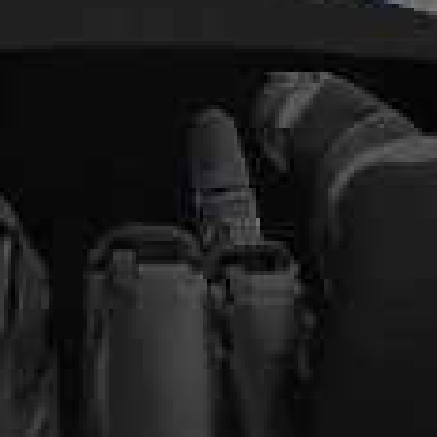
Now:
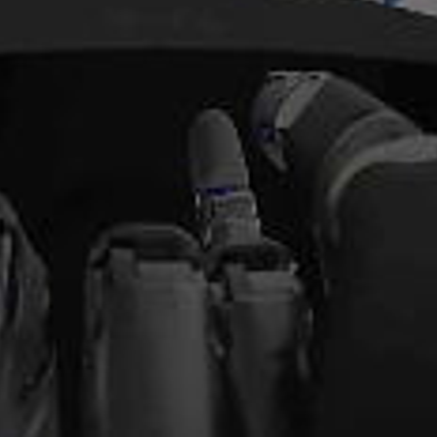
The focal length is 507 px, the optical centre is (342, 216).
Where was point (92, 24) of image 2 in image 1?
[85, 21]
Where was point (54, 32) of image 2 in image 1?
[47, 29]
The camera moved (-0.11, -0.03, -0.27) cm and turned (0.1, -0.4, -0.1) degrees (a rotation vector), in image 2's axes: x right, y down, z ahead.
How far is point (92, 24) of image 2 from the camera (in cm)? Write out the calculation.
In image 1: (85, 21)
Lens distortion: too large to triangulate
Depth ≈ 28.7 cm
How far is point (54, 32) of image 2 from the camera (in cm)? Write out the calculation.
In image 1: (47, 29)
Lens distortion: too large to triangulate
Depth ≈ 27.3 cm
